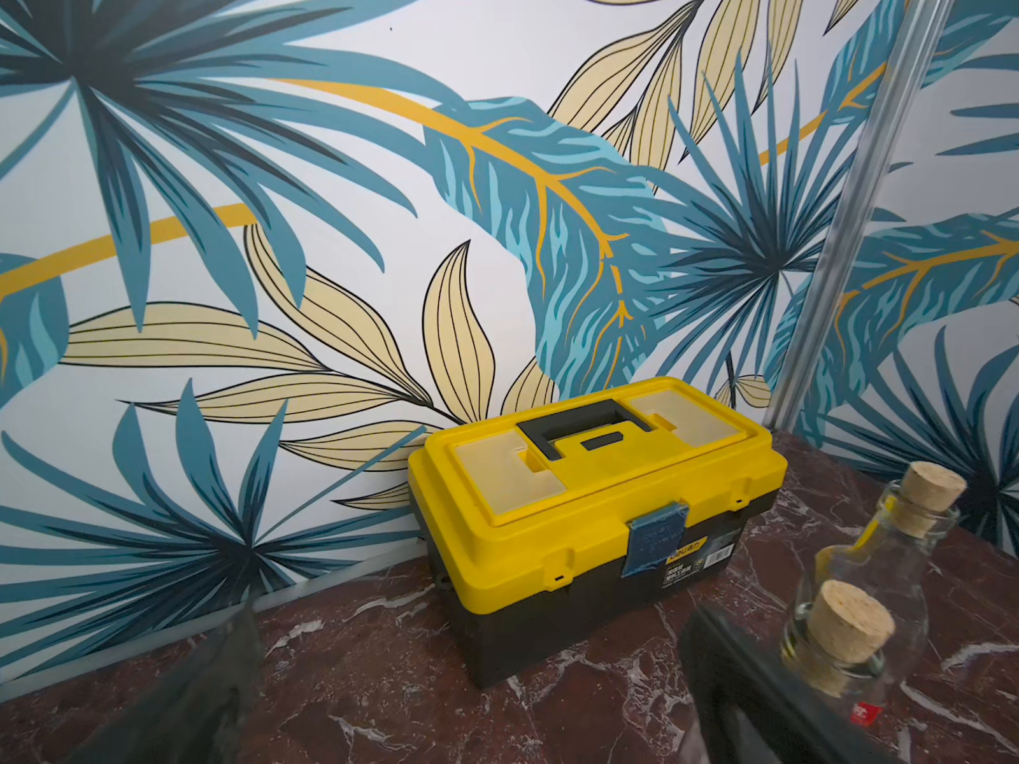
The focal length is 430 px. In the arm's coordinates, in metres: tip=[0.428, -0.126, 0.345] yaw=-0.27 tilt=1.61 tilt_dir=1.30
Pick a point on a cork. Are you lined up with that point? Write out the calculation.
Cork: at (934, 486)
Spot straight below the gripper: below the image
Offset right in the image ≈ 0.247 m
Offset up in the image ≈ 0.119 m
Image right, in the arm's axes = (cos(yaw), sin(yaw)) = (cos(-0.27), sin(-0.27)) = (0.964, -0.267)
Image up, in the arm's axes = (-sin(yaw), cos(yaw)) = (0.267, 0.964)
Move = offset right × image right + offset up × image up = 0.247 × (0.964, -0.267) + 0.119 × (0.267, 0.964) = (0.270, 0.049) m
New position = tip + move = (0.428, -0.126) + (0.270, 0.049) = (0.698, -0.077) m
Length of the move = √(0.270² + 0.049²) = 0.274 m
Lined up (within 0.02 m)? 0.274 ≥ 0.02, so no
